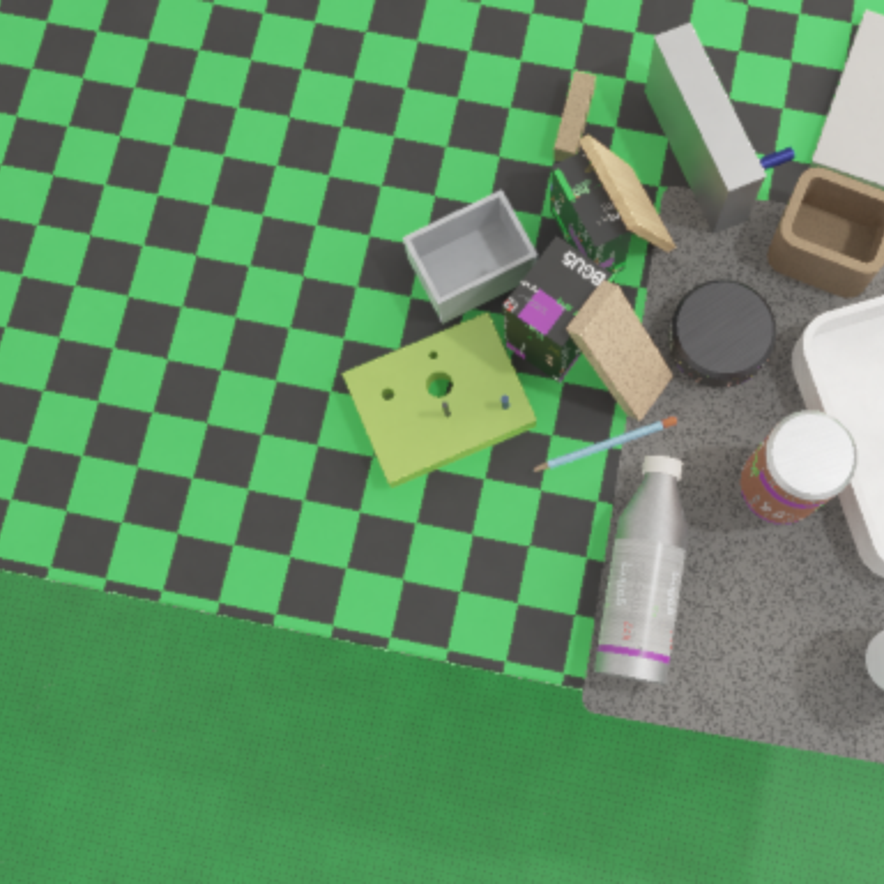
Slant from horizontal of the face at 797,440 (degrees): 0 degrees
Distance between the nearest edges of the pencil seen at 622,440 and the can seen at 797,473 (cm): 6.4 centimetres
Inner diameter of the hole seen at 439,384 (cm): 2.2 centimetres
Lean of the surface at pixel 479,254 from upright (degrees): 90 degrees
